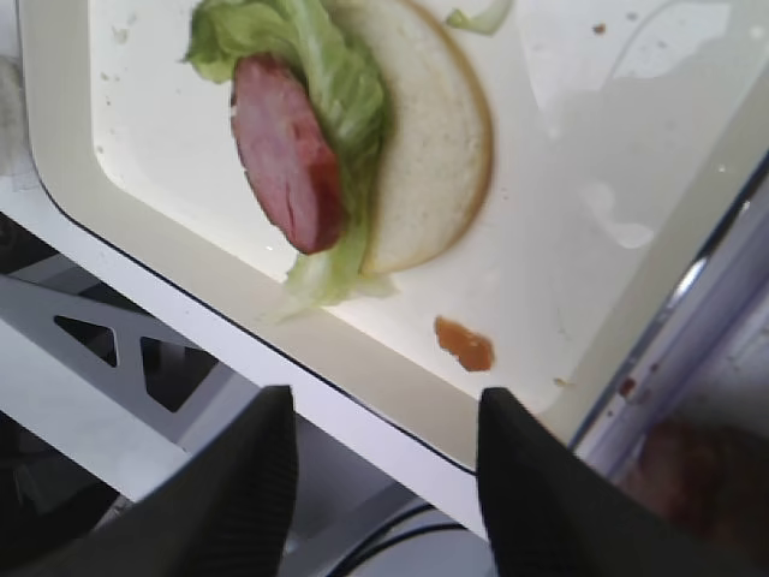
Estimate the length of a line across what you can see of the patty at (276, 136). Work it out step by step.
True size ≈ 6.0 cm
Opposite edges: (240, 60), (329, 247)
Size in the image = √((329 − 240)² + (247 − 60)²) = 207 px
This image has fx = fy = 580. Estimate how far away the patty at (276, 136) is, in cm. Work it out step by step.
Distance from the camera = focal length × true size ÷ size in the image = 580 × 6.0 ÷ 207 = 16.8 cm
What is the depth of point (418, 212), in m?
0.183
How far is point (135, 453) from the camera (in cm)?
49.0
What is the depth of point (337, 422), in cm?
27.1
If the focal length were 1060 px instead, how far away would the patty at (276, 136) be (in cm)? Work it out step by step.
Distance from the camera = focal length × true size ÷ size in the image = 1060 × 6.0 ÷ 207 = 30.7 cm
